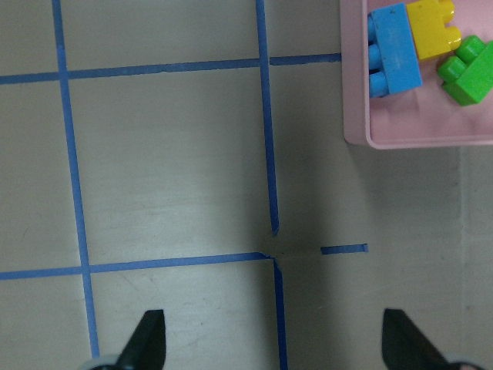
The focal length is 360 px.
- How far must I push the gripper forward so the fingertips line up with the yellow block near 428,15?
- About 270 millimeters
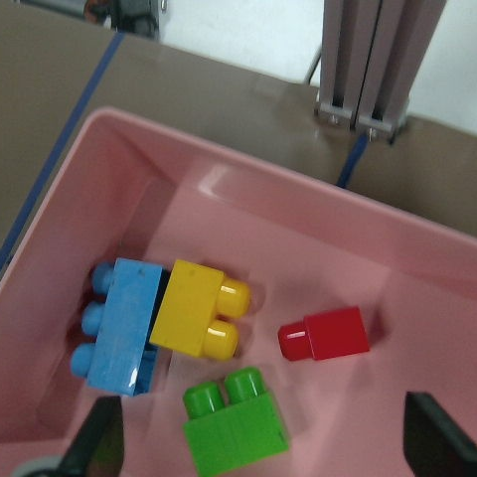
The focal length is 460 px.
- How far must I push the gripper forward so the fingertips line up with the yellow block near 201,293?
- About 179 millimeters
